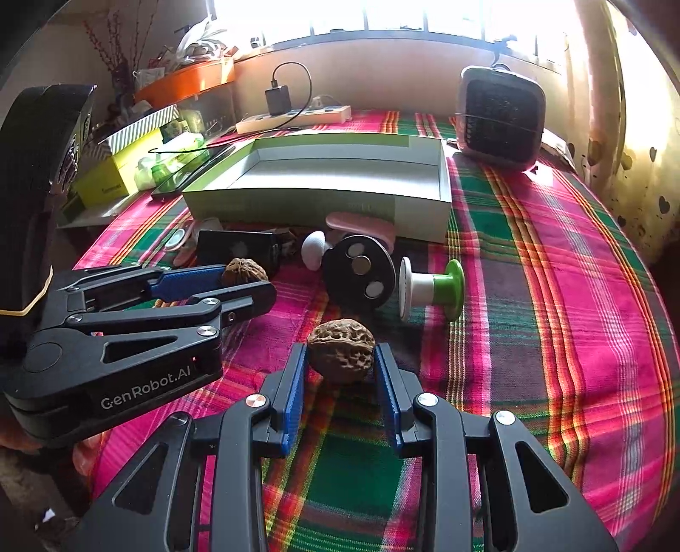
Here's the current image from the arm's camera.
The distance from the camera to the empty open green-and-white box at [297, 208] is 193 mm.
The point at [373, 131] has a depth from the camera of 385 mm.
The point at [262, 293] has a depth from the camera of 138 mm.
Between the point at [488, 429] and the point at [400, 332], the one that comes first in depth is the point at [488, 429].
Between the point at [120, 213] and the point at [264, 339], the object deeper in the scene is the point at [120, 213].
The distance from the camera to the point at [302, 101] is 558 mm.
